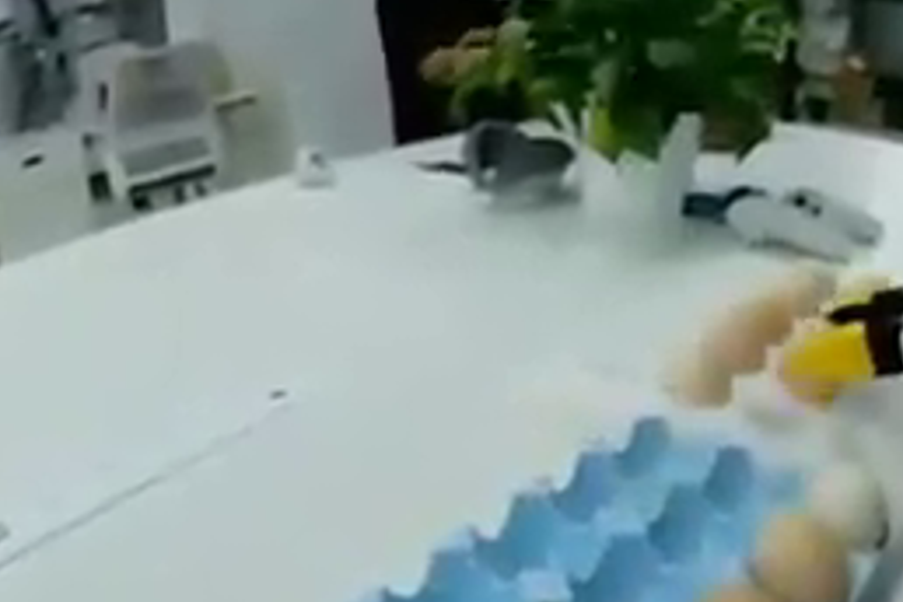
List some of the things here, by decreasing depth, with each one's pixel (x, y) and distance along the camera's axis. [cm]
white office chair: [159, 145], 236.7 cm
brown egg: [806, 292], 46.1 cm
brown egg: [740, 341], 39.8 cm
brown egg: [694, 379], 36.9 cm
brown egg: [803, 372], 35.3 cm

